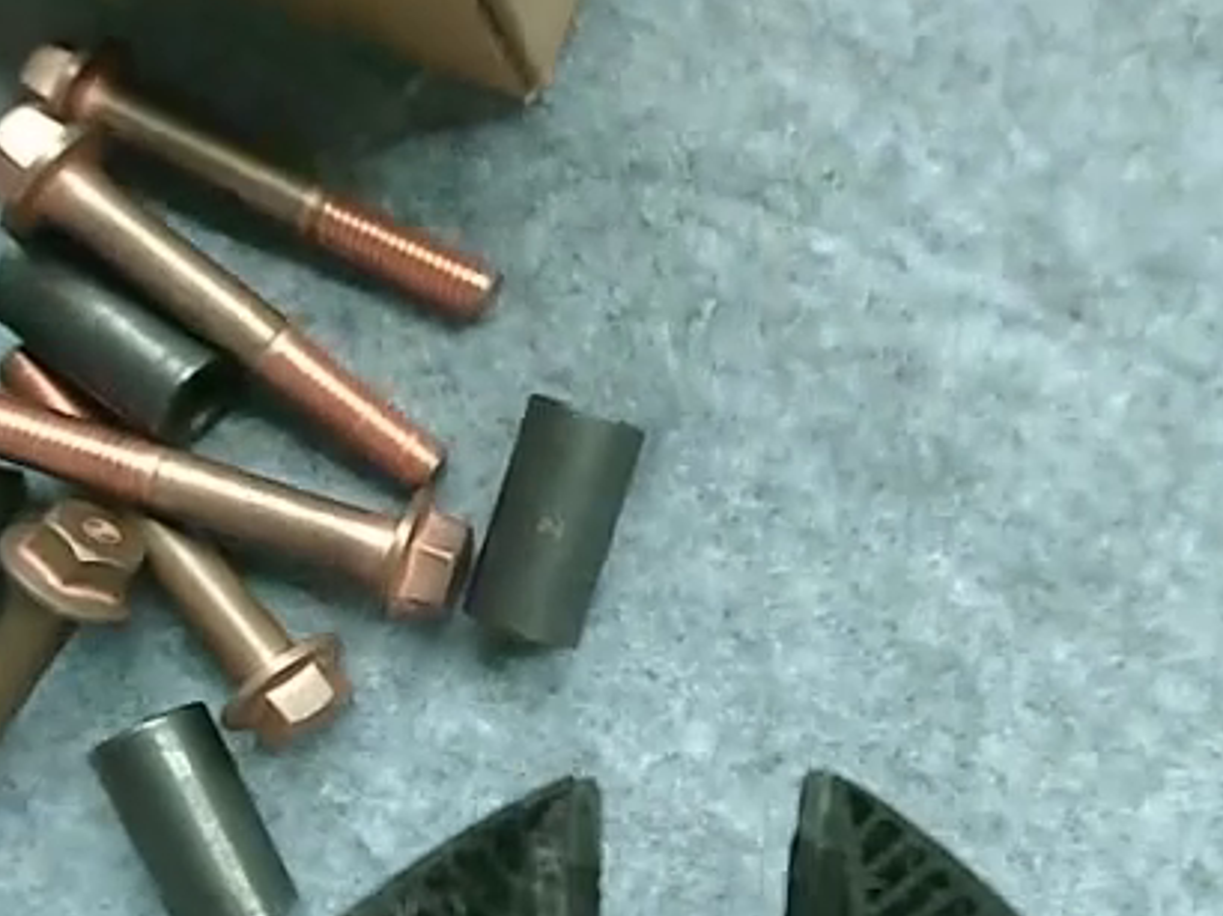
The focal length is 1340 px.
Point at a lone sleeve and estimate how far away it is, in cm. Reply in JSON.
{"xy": [556, 523], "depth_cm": 18.9}
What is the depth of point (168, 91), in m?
0.209
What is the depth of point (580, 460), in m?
0.190
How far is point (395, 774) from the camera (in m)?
0.206
